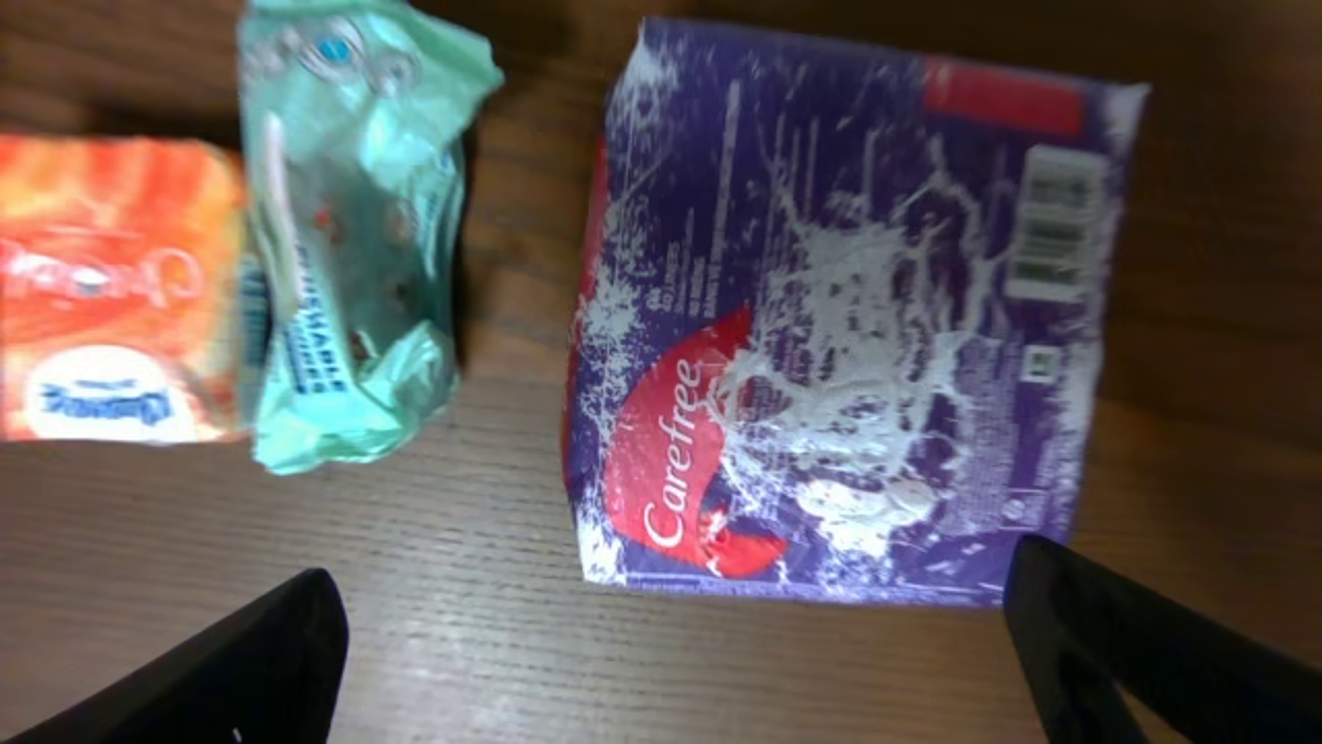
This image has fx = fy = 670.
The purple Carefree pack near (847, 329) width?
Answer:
about 11.8 cm
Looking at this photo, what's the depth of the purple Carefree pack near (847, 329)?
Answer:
about 13.8 cm
